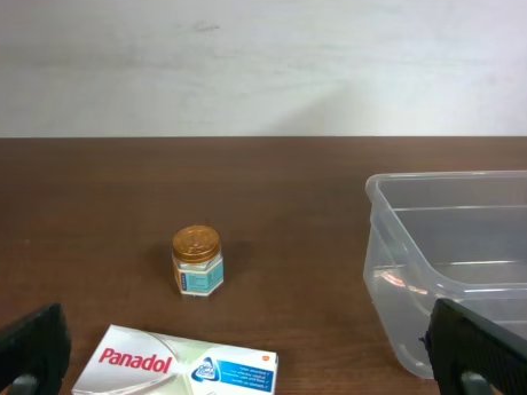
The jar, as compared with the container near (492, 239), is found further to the left in the image.
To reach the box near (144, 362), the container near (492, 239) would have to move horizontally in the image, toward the left.
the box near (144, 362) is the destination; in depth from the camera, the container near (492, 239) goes closer
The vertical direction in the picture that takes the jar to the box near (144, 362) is down.
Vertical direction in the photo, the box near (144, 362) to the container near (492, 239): up.
